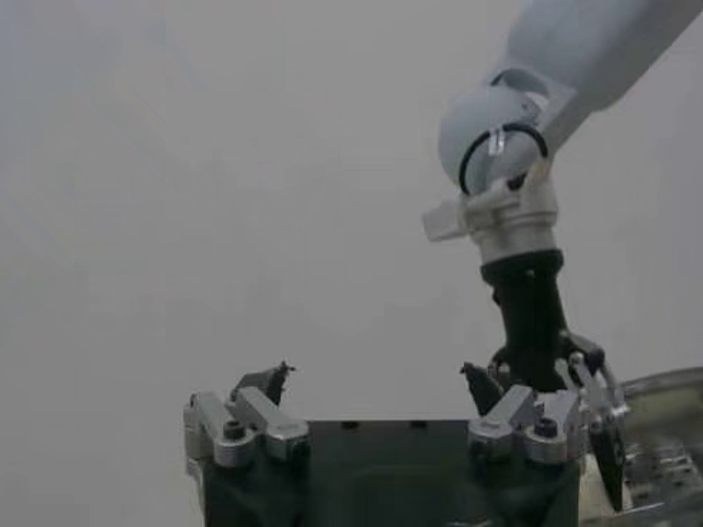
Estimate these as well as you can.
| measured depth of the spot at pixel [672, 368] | 0.810 meters. |
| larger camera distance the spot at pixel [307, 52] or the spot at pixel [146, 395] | The spot at pixel [307, 52]. |
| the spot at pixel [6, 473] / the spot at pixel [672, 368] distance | 1.045 meters. |
